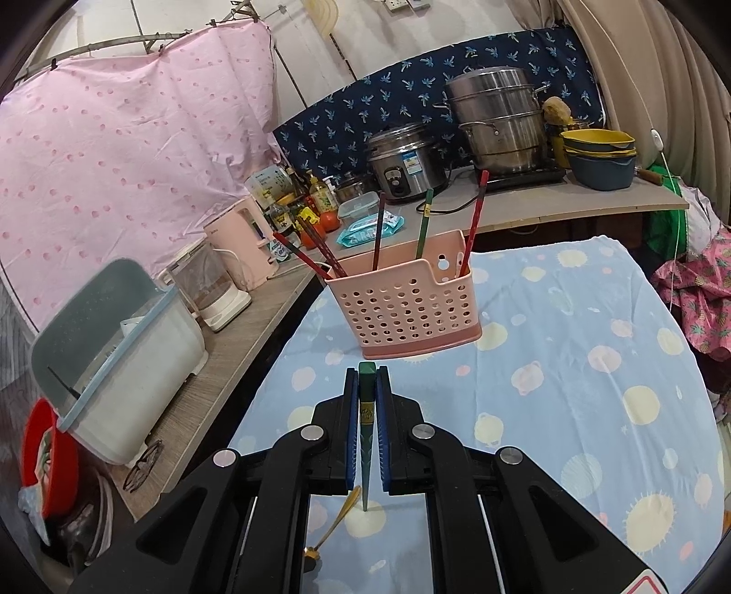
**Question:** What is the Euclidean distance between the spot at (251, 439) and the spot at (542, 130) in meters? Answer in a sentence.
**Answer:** It's about 1.021 meters.

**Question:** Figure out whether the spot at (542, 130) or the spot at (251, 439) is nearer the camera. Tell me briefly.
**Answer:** Should be the spot at (251, 439).

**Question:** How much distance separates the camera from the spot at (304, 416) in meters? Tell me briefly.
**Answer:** Approximately 0.386 meters.

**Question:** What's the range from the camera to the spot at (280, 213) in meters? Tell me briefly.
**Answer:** Somewhere near 1.039 meters.

